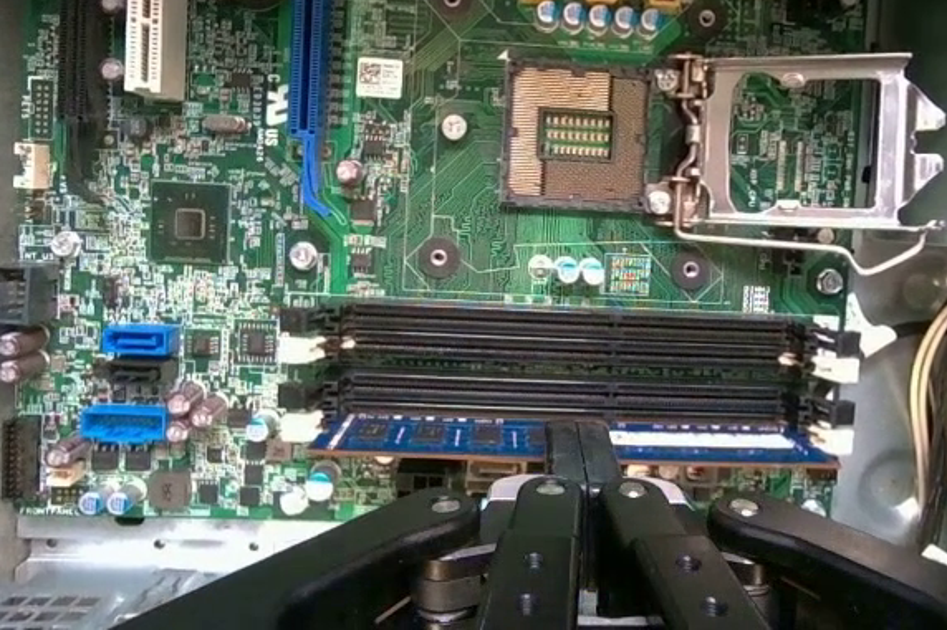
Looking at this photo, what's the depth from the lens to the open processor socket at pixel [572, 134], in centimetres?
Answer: 19 centimetres
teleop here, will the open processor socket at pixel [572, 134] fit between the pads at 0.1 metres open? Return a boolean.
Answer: true
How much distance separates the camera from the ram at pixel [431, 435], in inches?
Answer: 7 inches
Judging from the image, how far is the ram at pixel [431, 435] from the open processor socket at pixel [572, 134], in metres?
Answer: 0.09 metres
